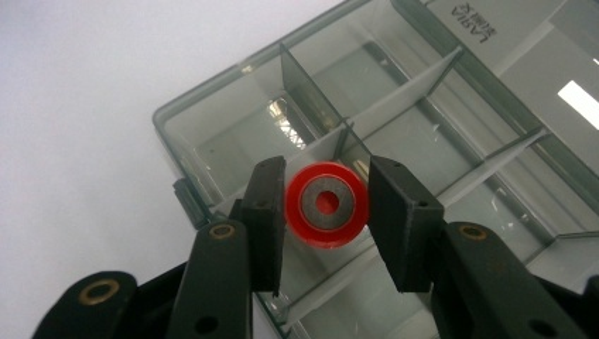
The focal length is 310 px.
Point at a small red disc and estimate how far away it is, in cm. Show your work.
Location: (327, 194)
Opposite edges: (327, 163), (327, 247)
Span in the image = 247 - 163 = 84 px
Real span ≈ 2.4 cm
Distance = focal length · real span / span in the image = 310 · 2.4 / 84 = 8.9 cm
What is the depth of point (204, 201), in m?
0.114
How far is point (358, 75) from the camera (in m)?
0.176
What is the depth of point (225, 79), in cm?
13.2
